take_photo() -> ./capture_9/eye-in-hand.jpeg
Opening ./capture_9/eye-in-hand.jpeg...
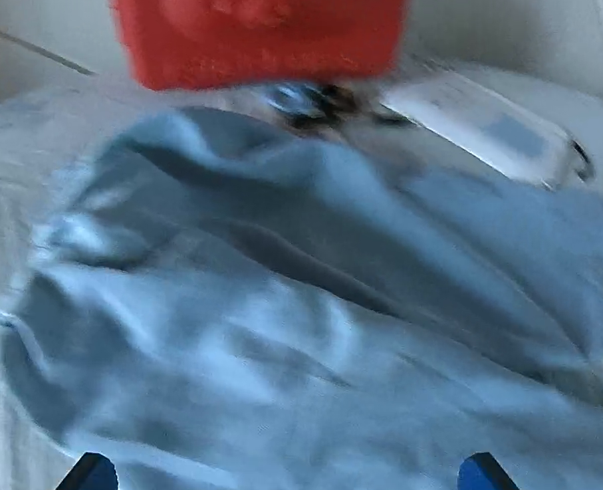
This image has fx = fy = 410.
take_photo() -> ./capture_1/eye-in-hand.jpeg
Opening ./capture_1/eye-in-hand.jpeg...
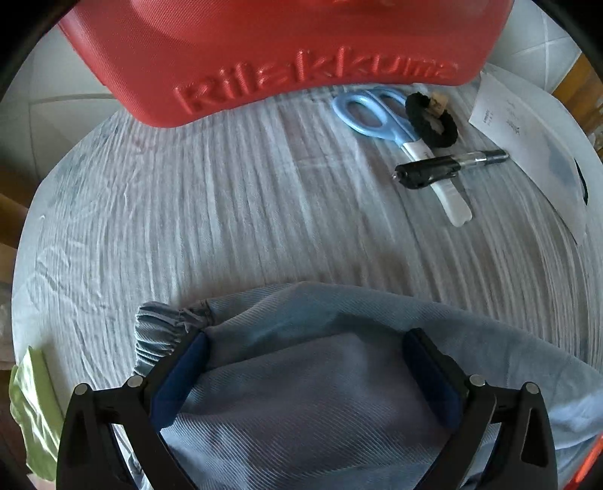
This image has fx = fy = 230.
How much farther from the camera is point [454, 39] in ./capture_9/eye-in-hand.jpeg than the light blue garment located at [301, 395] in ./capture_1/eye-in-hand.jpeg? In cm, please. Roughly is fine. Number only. 52
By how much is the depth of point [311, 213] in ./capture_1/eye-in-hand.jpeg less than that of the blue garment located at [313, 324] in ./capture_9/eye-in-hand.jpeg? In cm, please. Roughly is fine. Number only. 9
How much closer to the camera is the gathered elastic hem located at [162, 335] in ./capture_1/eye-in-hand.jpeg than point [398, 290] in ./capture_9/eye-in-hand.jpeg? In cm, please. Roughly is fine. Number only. 16
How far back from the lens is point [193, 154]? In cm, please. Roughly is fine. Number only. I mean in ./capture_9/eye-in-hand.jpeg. 29
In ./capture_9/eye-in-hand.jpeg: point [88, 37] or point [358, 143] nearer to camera point [358, 143]
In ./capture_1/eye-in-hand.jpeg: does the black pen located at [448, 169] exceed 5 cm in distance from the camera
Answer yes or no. Yes.
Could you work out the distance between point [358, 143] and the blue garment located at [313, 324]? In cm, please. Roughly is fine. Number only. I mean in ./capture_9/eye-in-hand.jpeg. 22
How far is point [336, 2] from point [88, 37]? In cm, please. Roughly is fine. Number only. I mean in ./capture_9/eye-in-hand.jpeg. 43
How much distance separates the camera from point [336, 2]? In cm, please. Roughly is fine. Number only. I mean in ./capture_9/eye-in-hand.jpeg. 35
